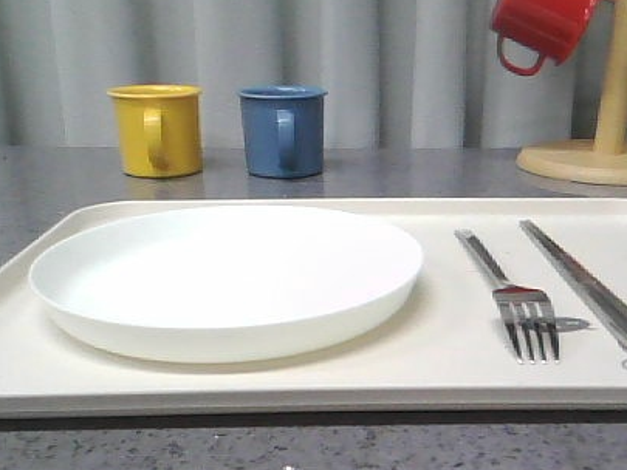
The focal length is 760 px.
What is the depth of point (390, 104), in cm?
81.3
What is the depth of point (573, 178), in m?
0.622
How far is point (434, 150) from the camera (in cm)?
76.9
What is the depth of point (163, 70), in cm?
81.3
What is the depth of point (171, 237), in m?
0.436
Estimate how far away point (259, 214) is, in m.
0.452
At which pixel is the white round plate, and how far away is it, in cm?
(93, 283), 38.7 cm
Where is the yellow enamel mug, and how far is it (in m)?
(158, 129), 0.604 m
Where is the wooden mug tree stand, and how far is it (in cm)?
(604, 160), 66.2 cm
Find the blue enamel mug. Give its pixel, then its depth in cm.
(282, 122), 60.3 cm
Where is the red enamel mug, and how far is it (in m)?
(534, 22), 0.608 m
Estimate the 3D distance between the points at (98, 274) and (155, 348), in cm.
12.5
